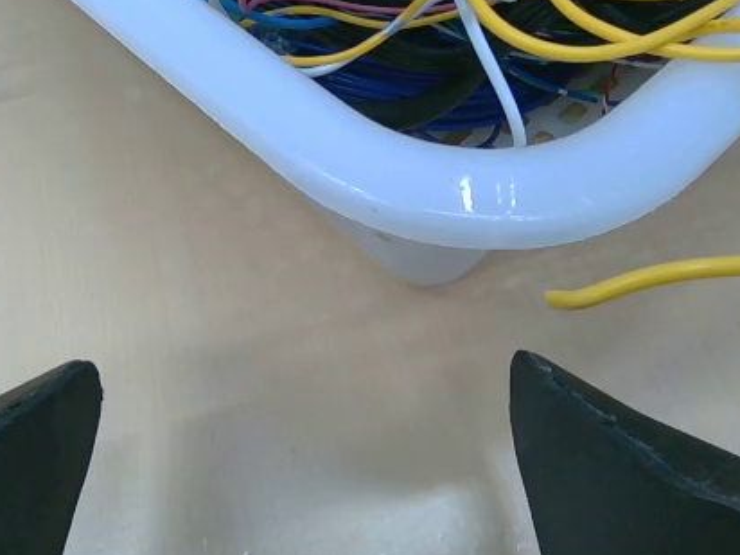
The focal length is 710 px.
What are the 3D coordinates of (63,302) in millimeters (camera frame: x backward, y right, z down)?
(-198, -88, 7)

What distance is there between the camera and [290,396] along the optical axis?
187 mm

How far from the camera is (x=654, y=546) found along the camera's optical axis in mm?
87

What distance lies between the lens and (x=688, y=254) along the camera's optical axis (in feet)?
0.69

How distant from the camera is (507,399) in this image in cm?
18.7

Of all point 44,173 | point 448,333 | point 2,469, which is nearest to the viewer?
point 2,469

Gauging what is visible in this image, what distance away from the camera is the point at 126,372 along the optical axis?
7.44 inches

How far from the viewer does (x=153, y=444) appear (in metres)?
0.18

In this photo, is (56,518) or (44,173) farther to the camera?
(44,173)

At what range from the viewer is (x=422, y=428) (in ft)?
0.60

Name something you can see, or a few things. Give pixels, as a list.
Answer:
- yellow wire [701, 270]

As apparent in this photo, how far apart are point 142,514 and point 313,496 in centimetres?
4.2

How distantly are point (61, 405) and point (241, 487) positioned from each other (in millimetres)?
62

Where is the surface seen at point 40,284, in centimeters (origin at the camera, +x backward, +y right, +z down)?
(-20.1, -9.6, 0.2)

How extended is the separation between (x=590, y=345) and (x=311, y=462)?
0.08 meters

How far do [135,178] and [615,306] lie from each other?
0.15 meters

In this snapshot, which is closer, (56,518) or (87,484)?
(56,518)

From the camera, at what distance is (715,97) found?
0.438ft
